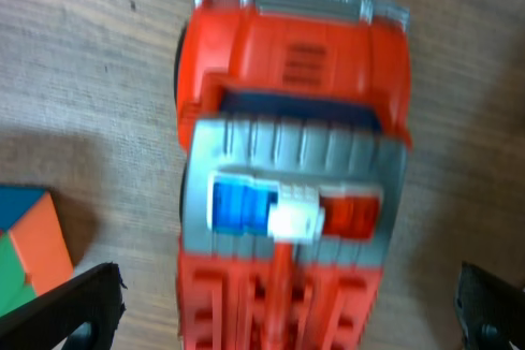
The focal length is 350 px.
<question>If the photo were rotated 90 degrees clockwise, which would be further right: the toy or the small multicoloured cube at x=6, y=252?</question>
<answer>the toy</answer>
<question>If a point cloud filter discards everything nearer than a cutoff distance, which of the small multicoloured cube at x=6, y=252 or the toy could survive while the other is cut?</question>
<answer>the small multicoloured cube</answer>
<question>Does the left half of the photo contain less or more of the small multicoloured cube at x=6, y=252 than the right half?</question>
<answer>more</answer>
<question>Does the small multicoloured cube at x=6, y=252 fall short of being as far from the camera as the toy?</question>
<answer>no</answer>
<question>If this photo were mirrored horizontally, would the toy appear to the left or right of the small multicoloured cube at x=6, y=252?</question>
<answer>left</answer>
